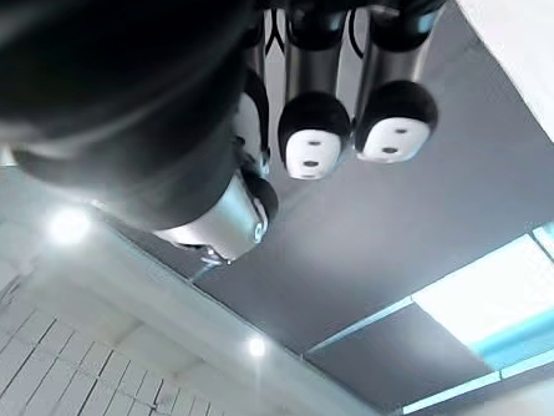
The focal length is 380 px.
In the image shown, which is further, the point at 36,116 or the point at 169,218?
the point at 169,218

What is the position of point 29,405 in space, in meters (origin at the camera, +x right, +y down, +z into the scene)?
(-1.193, 0.951, 1.777)

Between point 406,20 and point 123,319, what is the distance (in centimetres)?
247.4

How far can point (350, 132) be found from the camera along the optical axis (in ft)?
0.50

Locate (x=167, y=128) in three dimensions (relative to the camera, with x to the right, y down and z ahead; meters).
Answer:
(-0.018, -0.013, 0.062)

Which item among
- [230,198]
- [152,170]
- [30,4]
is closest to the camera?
[30,4]

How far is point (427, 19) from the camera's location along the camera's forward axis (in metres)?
0.11

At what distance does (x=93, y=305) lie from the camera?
7.148ft

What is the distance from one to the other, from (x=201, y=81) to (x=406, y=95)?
0.09 m

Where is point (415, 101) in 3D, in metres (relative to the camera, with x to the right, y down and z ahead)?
(0.048, -0.037, 0.132)

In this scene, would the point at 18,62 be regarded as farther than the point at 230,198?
No

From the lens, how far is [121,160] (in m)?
0.06

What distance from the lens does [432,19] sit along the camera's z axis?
0.364 ft

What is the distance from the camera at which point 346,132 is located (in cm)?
15.0

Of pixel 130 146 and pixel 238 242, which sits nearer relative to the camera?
pixel 130 146

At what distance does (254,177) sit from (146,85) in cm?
6.9

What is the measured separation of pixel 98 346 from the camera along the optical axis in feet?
6.93

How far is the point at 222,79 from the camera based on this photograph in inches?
2.56

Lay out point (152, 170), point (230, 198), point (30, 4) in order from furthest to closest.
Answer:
point (230, 198) > point (152, 170) > point (30, 4)

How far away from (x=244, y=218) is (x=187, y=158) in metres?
0.04

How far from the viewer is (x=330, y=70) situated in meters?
0.15

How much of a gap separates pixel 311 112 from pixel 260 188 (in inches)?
1.68
